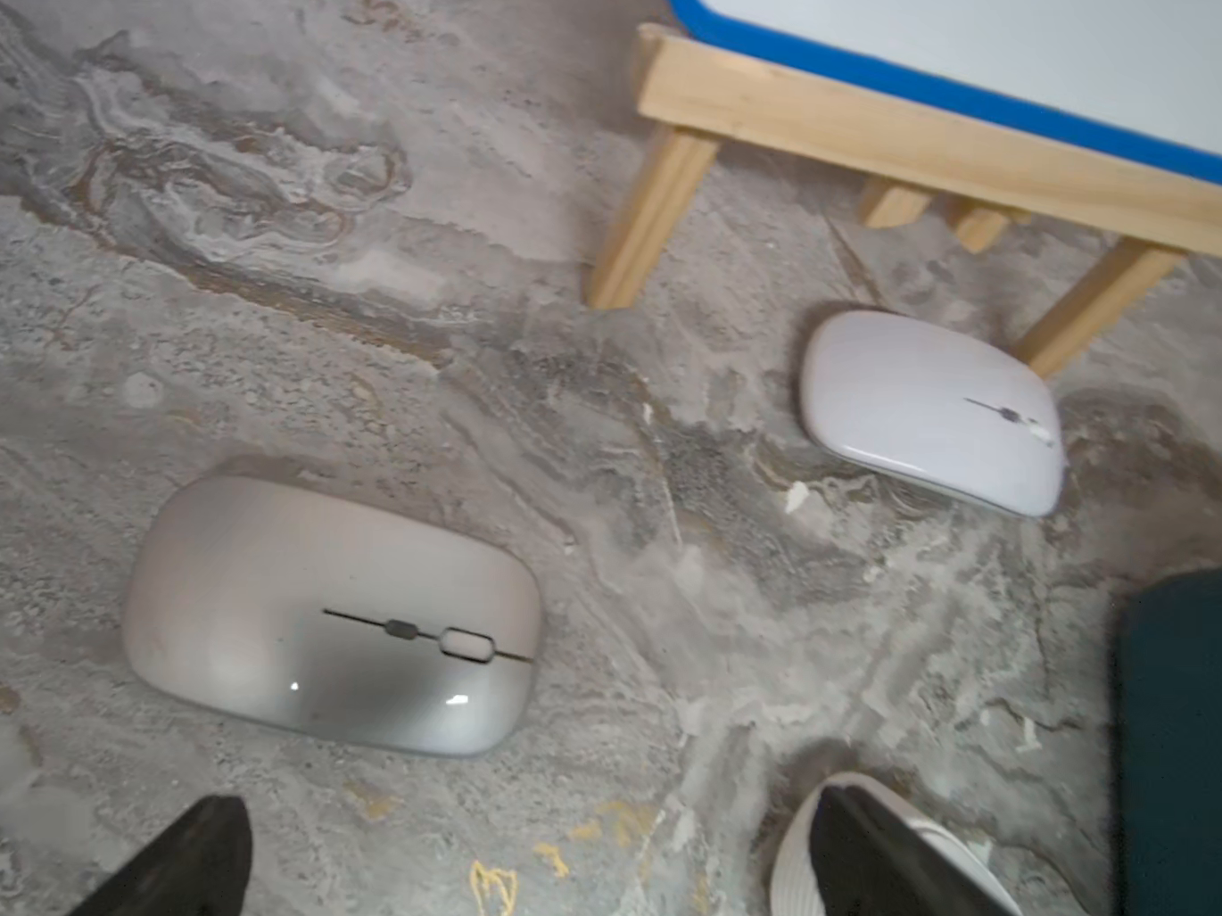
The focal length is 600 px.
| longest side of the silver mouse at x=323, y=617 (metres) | 0.105 |
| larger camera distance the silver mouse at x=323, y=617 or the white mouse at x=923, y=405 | white mouse |
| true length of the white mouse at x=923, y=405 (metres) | 0.098 |
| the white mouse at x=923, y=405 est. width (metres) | 0.055 |
